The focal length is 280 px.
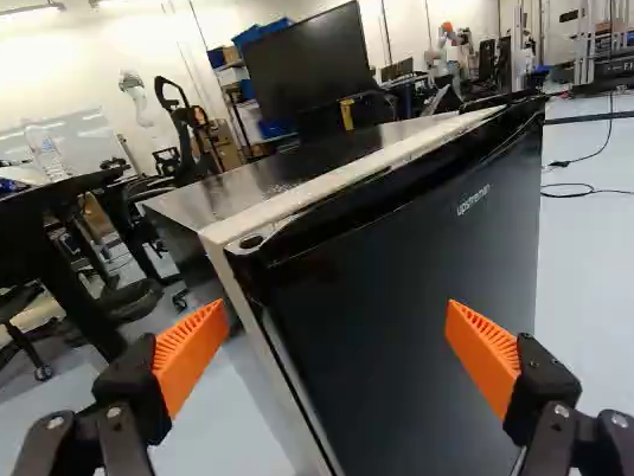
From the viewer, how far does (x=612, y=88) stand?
13.718 feet

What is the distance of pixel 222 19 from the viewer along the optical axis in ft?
14.75

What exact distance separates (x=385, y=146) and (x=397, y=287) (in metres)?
0.17

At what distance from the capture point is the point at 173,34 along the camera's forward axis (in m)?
4.18

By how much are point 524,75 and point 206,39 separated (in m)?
7.10

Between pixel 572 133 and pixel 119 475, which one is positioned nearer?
pixel 119 475

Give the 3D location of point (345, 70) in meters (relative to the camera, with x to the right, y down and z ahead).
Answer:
(0.290, -1.674, 2.850)

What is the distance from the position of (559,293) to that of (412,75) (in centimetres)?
648.0

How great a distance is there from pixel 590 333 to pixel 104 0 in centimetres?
554.5

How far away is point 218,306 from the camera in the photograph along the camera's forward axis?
174mm

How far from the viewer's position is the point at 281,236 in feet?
0.55

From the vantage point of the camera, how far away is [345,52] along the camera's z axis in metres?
2.70

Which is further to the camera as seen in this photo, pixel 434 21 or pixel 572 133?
pixel 434 21

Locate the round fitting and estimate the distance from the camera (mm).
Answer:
[253,242], 168 mm

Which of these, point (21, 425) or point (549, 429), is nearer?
point (549, 429)

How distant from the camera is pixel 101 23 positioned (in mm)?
3768

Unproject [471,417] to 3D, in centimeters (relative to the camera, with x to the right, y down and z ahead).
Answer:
(21.1, 24.8, 36.4)

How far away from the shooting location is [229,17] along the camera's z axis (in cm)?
454.1
